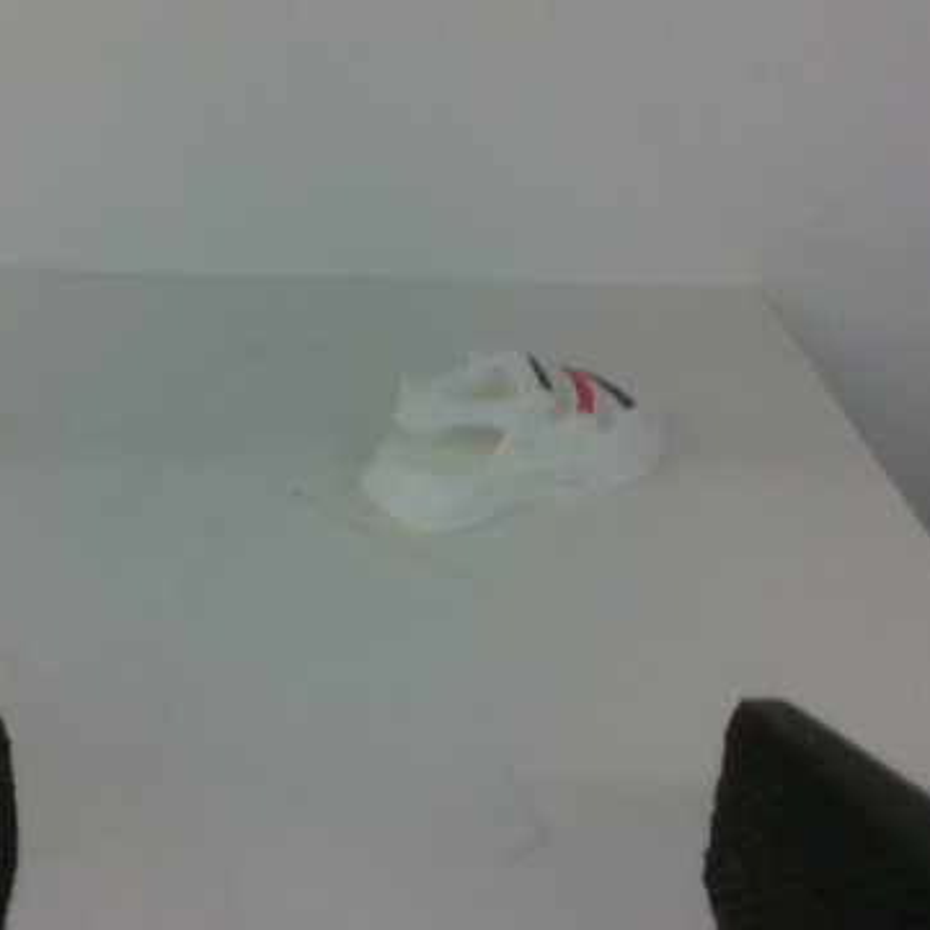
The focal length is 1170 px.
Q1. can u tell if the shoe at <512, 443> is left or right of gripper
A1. right

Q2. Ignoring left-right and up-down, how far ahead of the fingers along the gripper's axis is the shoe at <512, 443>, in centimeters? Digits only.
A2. 30.8

